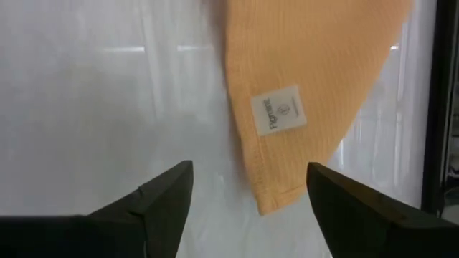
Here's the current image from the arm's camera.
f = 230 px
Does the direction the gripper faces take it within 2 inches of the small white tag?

yes

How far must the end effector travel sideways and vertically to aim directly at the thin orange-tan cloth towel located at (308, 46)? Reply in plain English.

Shift 1.7 inches to the right and 2.1 inches up.

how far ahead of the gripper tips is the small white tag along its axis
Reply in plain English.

Roughly 2.2 inches ahead of the tips.

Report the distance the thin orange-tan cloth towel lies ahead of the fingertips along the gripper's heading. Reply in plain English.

It's 3.0 inches.

